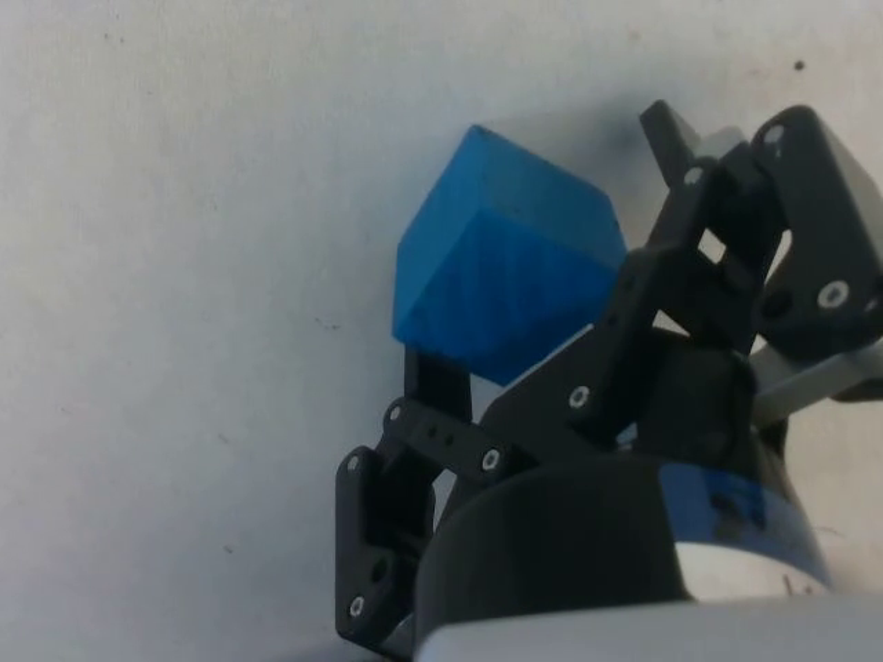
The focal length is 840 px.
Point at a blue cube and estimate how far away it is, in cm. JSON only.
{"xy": [513, 247], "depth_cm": 21.2}
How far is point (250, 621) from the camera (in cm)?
40.3
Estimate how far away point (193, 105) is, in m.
0.243
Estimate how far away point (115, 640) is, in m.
0.414
